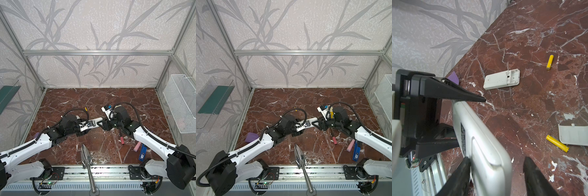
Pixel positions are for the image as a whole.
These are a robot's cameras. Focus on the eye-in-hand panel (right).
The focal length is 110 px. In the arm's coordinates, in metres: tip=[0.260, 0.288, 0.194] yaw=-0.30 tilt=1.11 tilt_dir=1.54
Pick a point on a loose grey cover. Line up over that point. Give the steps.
Loose grey cover: at (575, 135)
Where the gripper would land: (494, 162)
Gap right in the image ≈ 0.089 m
Gap up in the image ≈ 0.052 m
Image right, in the arm's axes = (cos(yaw), sin(yaw)) = (cos(-0.30), sin(-0.30)) = (0.955, -0.296)
Image up, in the arm's axes = (-sin(yaw), cos(yaw)) = (0.296, 0.955)
Move = gap right × image right + gap up × image up = 0.089 × (0.955, -0.296) + 0.052 × (0.296, 0.955) = (0.100, 0.023) m
Target = tip + move = (0.260, 0.288) + (0.100, 0.023) = (0.360, 0.311) m
Distance to move = √(0.100² + 0.023²) = 0.103 m
Already lined up (within 0.02 m)? 0.103 ≥ 0.02, so no
